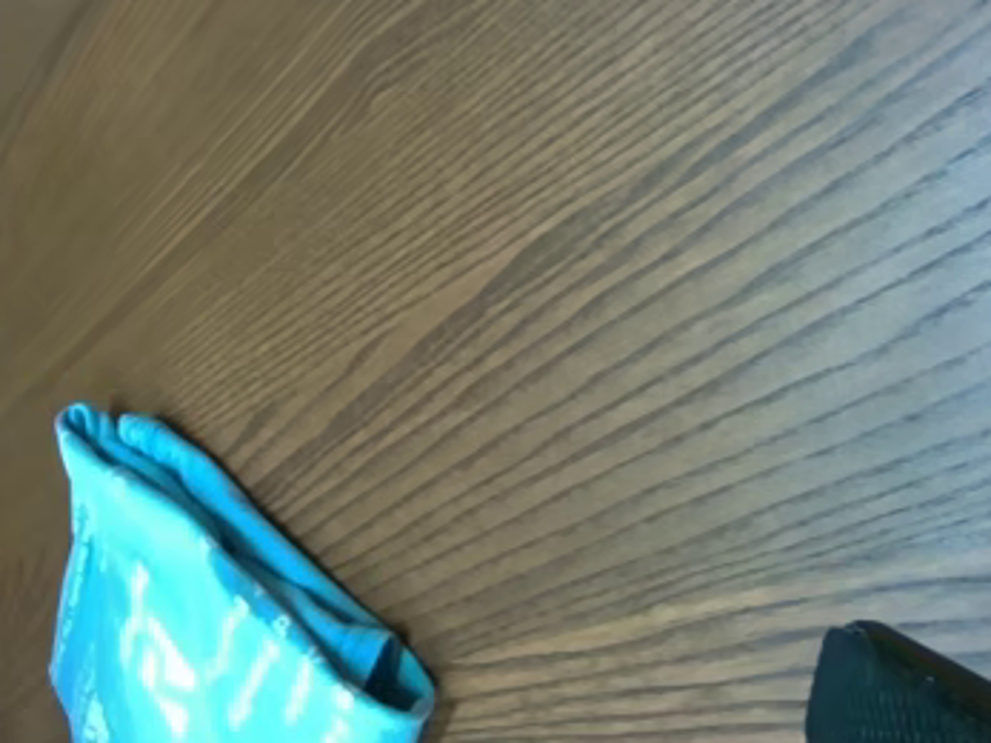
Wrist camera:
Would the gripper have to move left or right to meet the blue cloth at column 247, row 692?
Left
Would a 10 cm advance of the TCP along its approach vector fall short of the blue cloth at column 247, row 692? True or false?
True
